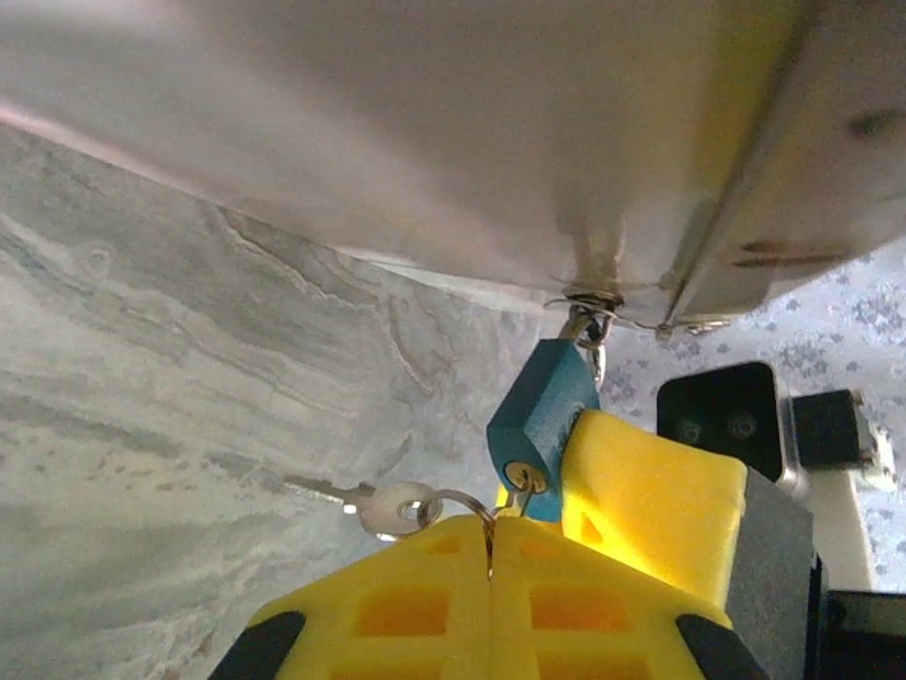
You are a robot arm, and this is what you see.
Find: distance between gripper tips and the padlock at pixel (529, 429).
roughly 0.8 in
